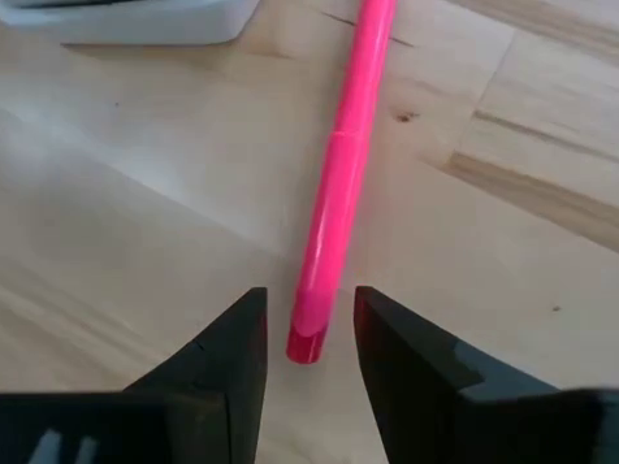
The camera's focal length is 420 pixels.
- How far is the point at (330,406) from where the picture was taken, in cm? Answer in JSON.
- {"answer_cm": 13.3}
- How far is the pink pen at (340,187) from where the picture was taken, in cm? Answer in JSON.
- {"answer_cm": 11.8}
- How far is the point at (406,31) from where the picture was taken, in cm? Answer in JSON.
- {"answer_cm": 12.6}
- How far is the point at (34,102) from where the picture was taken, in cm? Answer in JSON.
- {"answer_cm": 14.2}
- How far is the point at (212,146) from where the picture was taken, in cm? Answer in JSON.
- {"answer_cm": 13.5}
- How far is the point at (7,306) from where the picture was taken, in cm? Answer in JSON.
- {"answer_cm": 14.6}
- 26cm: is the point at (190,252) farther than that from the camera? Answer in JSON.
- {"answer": false}
